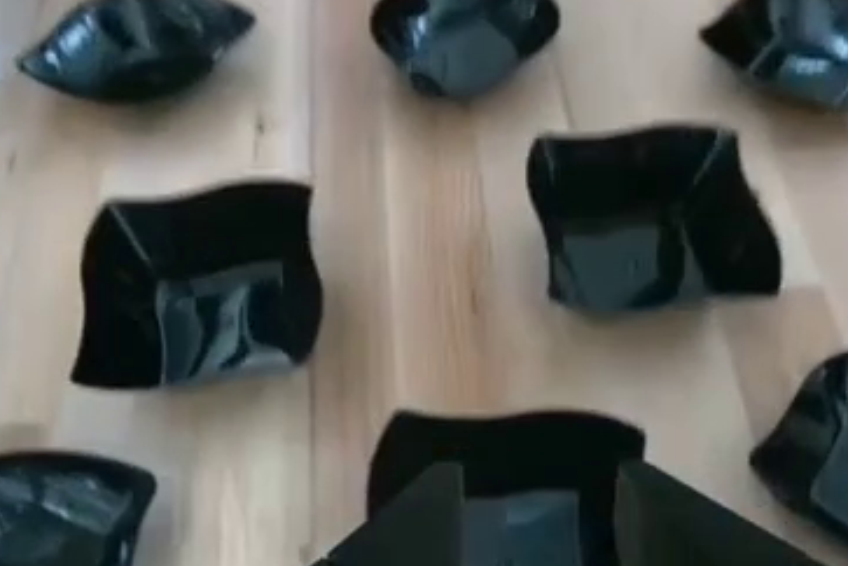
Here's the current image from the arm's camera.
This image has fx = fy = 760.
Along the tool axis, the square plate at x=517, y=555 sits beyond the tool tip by 13 cm.
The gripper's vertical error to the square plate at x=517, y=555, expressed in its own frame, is 9 cm down.
